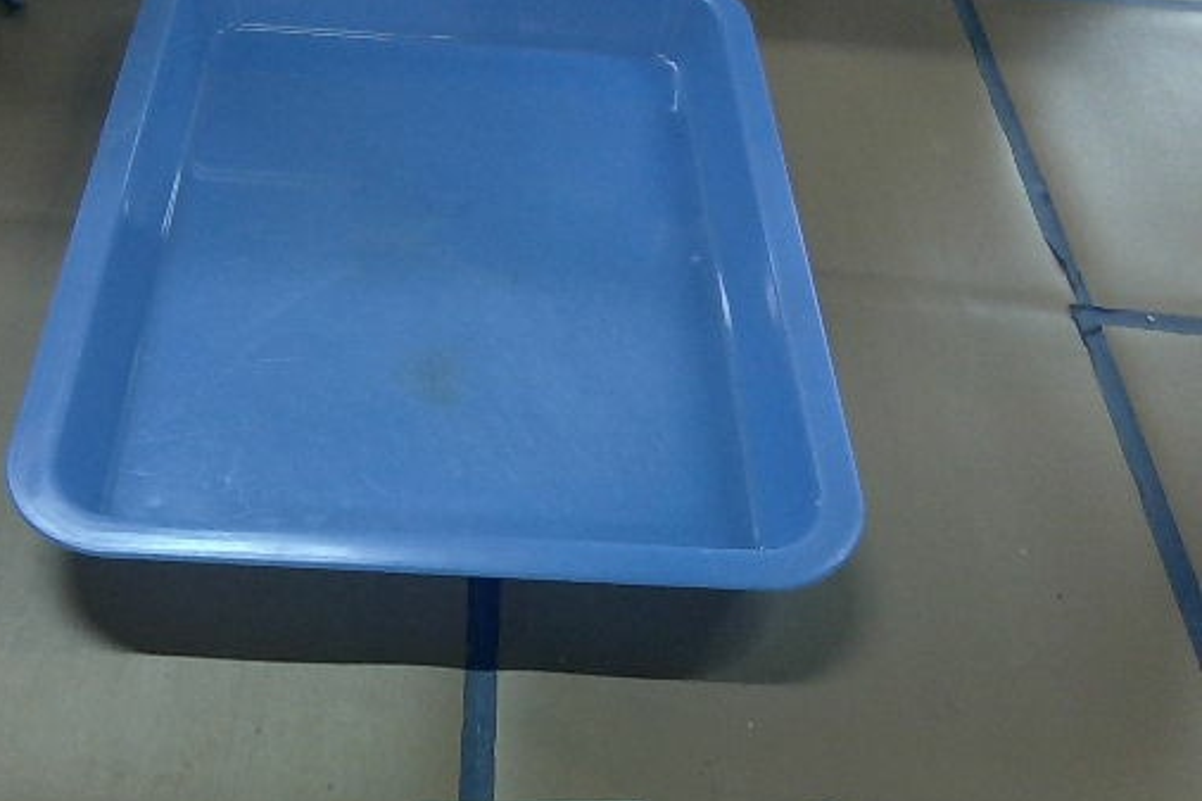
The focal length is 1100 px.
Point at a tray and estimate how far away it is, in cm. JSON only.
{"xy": [433, 291], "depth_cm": 42.6}
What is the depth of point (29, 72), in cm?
48.9
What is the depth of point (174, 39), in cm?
47.0
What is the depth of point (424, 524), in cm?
36.5
